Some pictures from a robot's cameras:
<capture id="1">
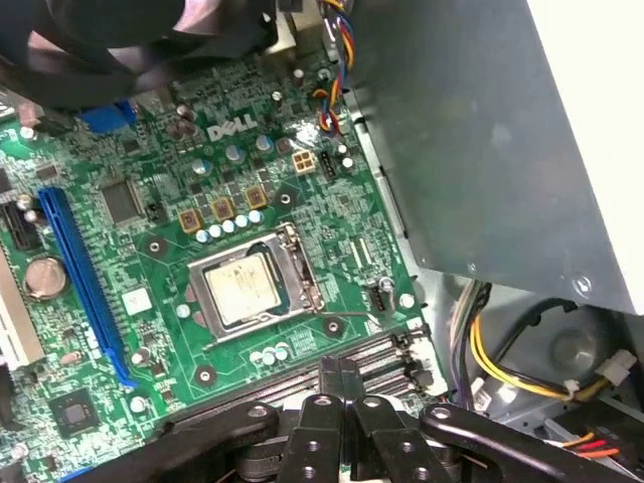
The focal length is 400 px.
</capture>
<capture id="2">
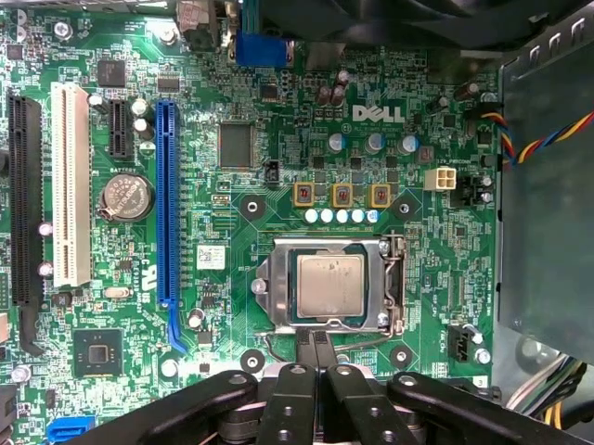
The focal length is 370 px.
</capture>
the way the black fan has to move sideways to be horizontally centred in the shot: left.
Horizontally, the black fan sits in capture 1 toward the left.
